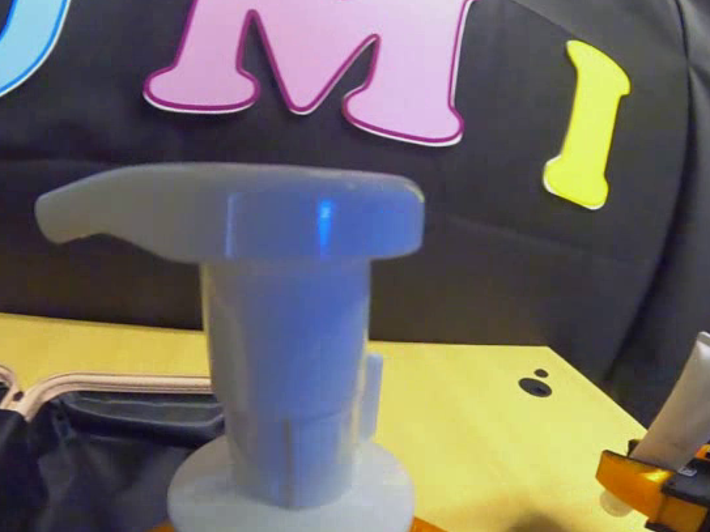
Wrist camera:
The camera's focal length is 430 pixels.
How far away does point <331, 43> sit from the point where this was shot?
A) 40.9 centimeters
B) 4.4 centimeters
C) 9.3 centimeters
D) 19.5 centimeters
A
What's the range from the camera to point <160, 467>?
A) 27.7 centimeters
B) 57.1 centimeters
A
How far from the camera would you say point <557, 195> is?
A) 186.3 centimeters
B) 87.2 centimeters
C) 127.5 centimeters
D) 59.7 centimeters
D
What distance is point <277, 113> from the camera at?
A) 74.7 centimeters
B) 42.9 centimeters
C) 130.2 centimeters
B
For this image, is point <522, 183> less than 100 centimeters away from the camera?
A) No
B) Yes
B
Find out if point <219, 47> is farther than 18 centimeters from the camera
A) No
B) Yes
B
